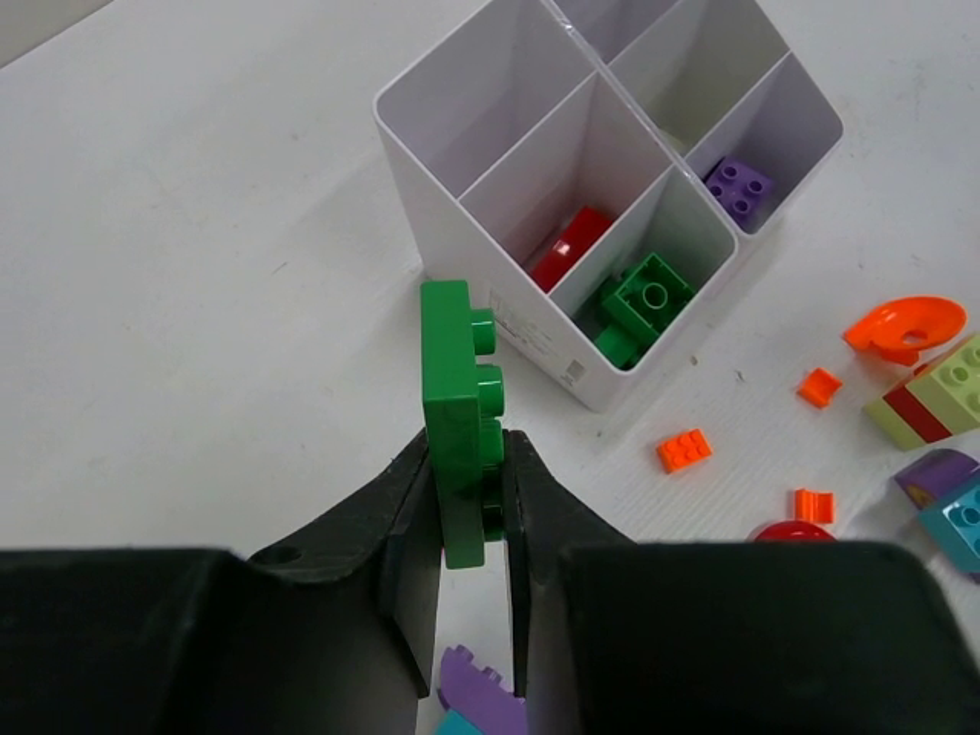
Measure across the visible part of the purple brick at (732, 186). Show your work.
Real size ≈ 3.1 cm
Edge pixels: (713, 173), (759, 205)
Apparent size = √((759 − 713)² + (205 − 173)²) = 56 px
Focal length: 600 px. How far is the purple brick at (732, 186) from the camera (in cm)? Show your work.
Distance = focal length × real size / apparent size = 600 × 3.1 / 56 = 33.2 cm
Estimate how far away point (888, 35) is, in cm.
41.9
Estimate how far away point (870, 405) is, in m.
0.325
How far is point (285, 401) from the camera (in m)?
0.339
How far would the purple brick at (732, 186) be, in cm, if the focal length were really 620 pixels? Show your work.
Distance = focal length × real size / apparent size = 620 × 3.1 / 56 = 34.3 cm
